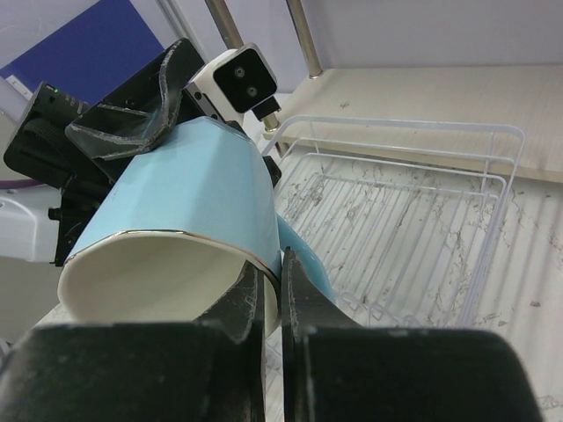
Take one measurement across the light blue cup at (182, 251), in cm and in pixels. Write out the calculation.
True size ≈ 9.4 cm
Edge pixels: (71, 313), (273, 201)
Apparent size = √((273 − 71)² + (313 − 201)²) = 231 px
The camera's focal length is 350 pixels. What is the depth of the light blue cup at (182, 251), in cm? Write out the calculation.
Distance from the camera = focal length × true size / apparent size = 350 × 9.4 / 231 = 14.2 cm
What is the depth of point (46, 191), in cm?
29.7
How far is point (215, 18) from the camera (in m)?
0.472
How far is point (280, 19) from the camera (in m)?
0.661
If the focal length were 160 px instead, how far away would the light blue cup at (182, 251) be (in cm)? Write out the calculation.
Distance from the camera = focal length × true size / apparent size = 160 × 9.4 / 231 = 6.5 cm
